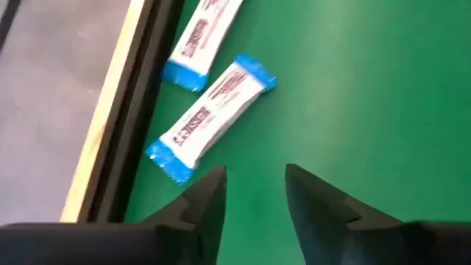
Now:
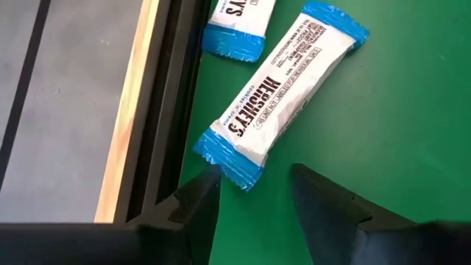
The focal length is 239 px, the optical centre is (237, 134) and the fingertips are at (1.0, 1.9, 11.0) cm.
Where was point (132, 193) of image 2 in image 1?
[98, 183]
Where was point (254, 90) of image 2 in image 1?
[192, 115]
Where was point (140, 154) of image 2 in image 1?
[107, 152]
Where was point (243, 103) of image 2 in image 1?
[184, 123]
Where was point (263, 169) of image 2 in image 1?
[194, 171]
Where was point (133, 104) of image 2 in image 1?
[106, 113]
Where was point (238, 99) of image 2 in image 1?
[181, 120]
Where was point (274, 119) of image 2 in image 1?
[203, 137]
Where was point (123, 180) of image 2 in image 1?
[93, 171]
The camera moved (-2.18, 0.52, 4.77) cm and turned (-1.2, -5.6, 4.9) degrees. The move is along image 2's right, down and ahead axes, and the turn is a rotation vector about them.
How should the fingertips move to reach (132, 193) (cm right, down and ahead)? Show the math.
Match in image 1: (98, 183)
Lens distortion: small
Corrected for the turn = (98, 183) rotated by (1.2, 5.6, -4.9) degrees = (132, 186)
Disparity in y = 186 − 193 = -7 px, too small to triangulate
Estimated depth ≈ 10.7 cm
Right of the camera = (x − centre x) × depth ÷ focal length = (132 − 237) × 10.7 ÷ 239 = -4.7 cm
Down from the camera = (y − centre y) × depth ÷ focal length = (193 − 134) × 10.7 ÷ 239 = 2.6 cm
From the fingertips = (right, down, depth) − fingertips = (-4.7, 2.6, 10.7) − (1.0, 1.9, 11.0) = (-5.7, 0.7, -0.3) cm
Between the fingers? no
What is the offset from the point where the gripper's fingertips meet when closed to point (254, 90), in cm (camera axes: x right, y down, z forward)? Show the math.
Match in image 1: (192, 115)
Lens distortion: small
Corrected for the turn = (192, 115) rotated by (1.2, 5.6, -4.9) degrees = (214, 113)
Disparity in x = 214 − 254 = -40 px
Pixels from centre = 214 − 237 = -23 px
Depth = (focal length × move right − pixels from centre × move ahead) ÷ disparity = (239 × (-2.18) − (-23) × 4.77) ÷ (-40) = (-521.02 − (-109.71)) ÷ (-40) = -411.31 ÷ (-40) = 10.3 cm
Right of the camera = (x − centre x) × depth ÷ focal length = (254 − 237) × 10.3 ÷ 239 = 0.7 cm
Down from the camera = (y − centre y) × depth ÷ focal length = (90 − 134) × 10.3 ÷ 239 = -1.9 cm
From the fingertips = (right, down, depth) − fingertips = (0.7, -1.9, 10.3) − (1.0, 1.9, 11.0) = (-0.3, -3.8, -0.7) cm
Between the fingers? no
